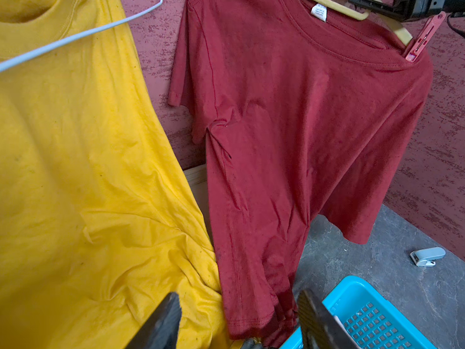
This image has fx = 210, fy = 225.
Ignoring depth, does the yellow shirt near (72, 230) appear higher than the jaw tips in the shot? Yep.
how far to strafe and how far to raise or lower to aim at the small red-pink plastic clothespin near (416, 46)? Right 24.6 cm, up 11.0 cm.
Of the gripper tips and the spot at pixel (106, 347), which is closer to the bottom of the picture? The spot at pixel (106, 347).
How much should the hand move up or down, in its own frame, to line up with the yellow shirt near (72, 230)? Down 6.5 cm.
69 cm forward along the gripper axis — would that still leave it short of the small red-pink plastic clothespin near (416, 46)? Nope.
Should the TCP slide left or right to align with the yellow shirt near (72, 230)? Left.
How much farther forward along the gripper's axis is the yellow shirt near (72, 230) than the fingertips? 12.4 cm.
